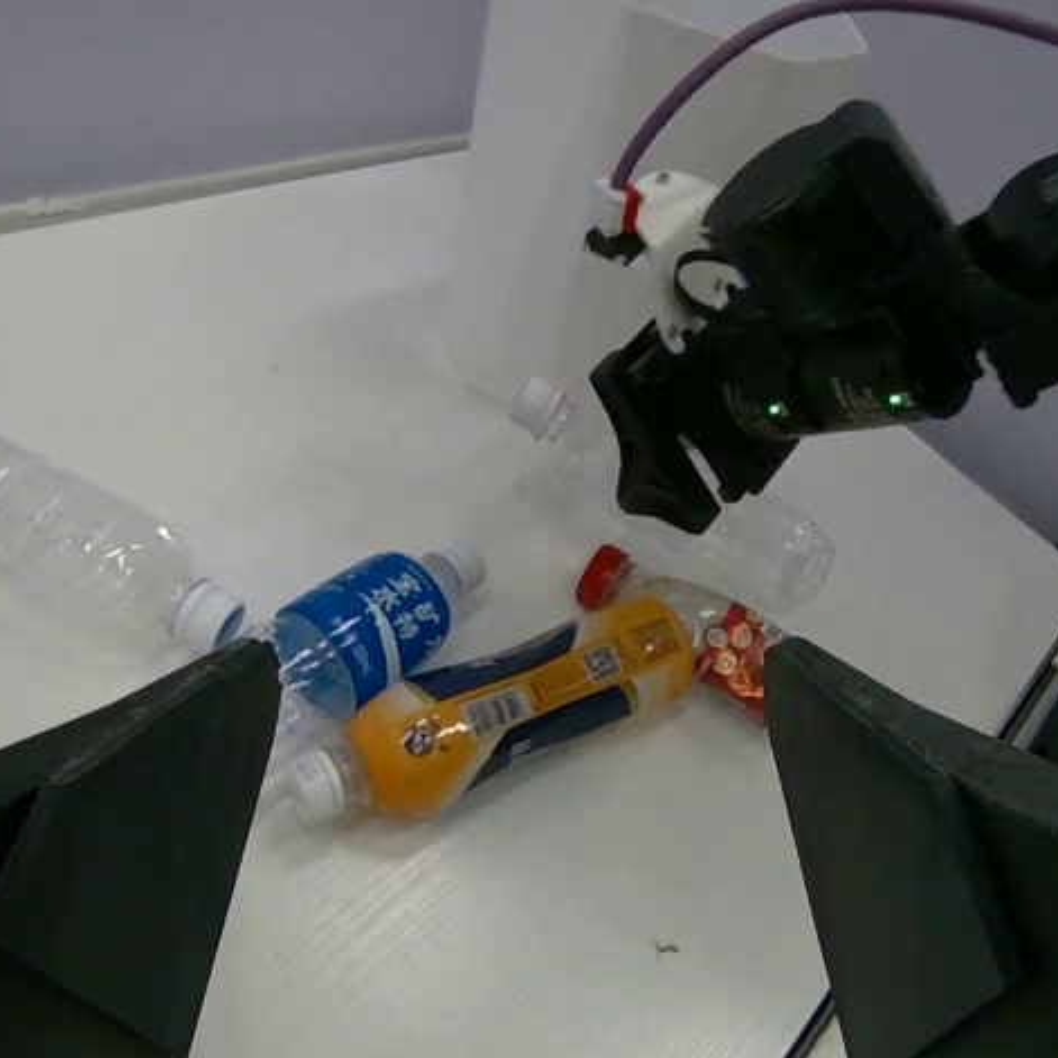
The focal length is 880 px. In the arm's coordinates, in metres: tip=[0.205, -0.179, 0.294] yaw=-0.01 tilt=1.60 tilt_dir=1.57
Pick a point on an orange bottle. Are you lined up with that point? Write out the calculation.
Orange bottle: pixel (450, 728)
Where the gripper would land if lowered vertically: (337, 1035)
Error right in the picture ~ 0.028 m
Error up in the picture ~ 0.117 m
Picture right, in the arm's axes = (cos(yaw), sin(yaw)) = (cos(-0.01), sin(-0.01)) = (1.000, -0.010)
Picture up, in the arm's axes = (-sin(yaw), cos(yaw)) = (0.010, 1.000)
Move = error right * picture right + error up * picture up = 0.028 * (1.000, -0.010) + 0.117 * (0.010, 1.000) = (0.029, 0.117) m
Target = tip + move = (0.205, -0.179) + (0.029, 0.117) = (0.234, -0.062) m
Length of the move = sqrt(0.029**2 + 0.117**2) = 0.121 m
Lined up (within 0.02 m)? 0.121 >= 0.02, so no
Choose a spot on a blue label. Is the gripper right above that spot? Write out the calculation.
Blue label: pixel (385, 616)
Where the gripper would land if lowered vertically: (337, 1035)
Error right in the picture ~ -0.009 m, after correcting for the viewing angle (in raw pixels, the point is right of the landing spot)
Error up in the picture ~ 0.170 m
Picture right, in the arm's axes = (cos(yaw), sin(yaw)) = (cos(-0.01), sin(-0.01)) = (1.000, -0.010)
Picture up, in the arm's axes = (-sin(yaw), cos(yaw)) = (0.010, 1.000)
Move = error right * picture right + error up * picture up = -0.009 * (1.000, -0.010) + 0.170 * (0.010, 1.000) = (-0.007, 0.170) m
Target = tip + move = (0.205, -0.179) + (-0.007, 0.170) = (0.198, -0.009) m
Length of the move = sqrt((-0.007)**2 + 0.170**2) = 0.170 m
Lined up (within 0.02 m)? 0.170 >= 0.02, so no
